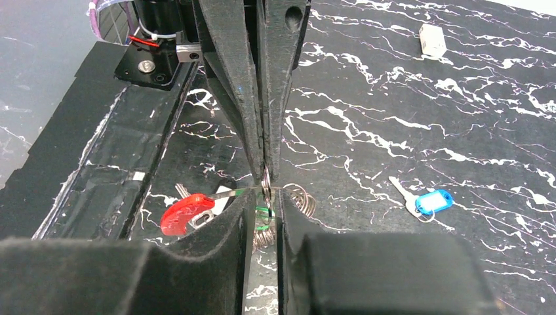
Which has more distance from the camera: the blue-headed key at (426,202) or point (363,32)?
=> Point (363,32).
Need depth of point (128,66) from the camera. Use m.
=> 0.346 metres.
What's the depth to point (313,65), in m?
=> 0.397 metres.
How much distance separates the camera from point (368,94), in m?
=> 0.387 metres.
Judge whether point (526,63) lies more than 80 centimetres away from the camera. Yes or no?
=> No.
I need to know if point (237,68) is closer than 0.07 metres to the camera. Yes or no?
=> No.
